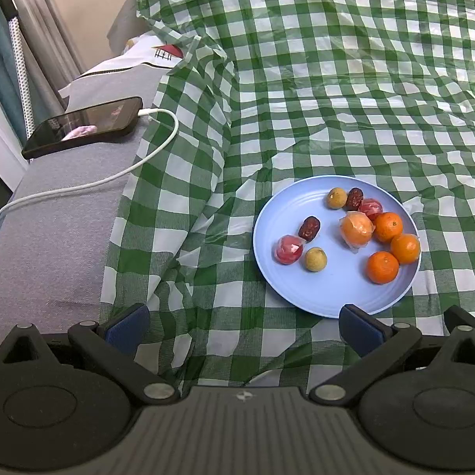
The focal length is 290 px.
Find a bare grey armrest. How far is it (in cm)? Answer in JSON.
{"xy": [56, 225], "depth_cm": 22.0}
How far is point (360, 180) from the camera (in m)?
0.363
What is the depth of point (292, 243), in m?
0.319
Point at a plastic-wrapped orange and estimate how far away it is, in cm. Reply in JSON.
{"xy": [356, 229], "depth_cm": 30.9}
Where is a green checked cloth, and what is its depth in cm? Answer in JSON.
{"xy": [391, 91], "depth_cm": 50.8}
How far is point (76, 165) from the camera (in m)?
0.263
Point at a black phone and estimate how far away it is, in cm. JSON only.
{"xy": [85, 126], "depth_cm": 28.7}
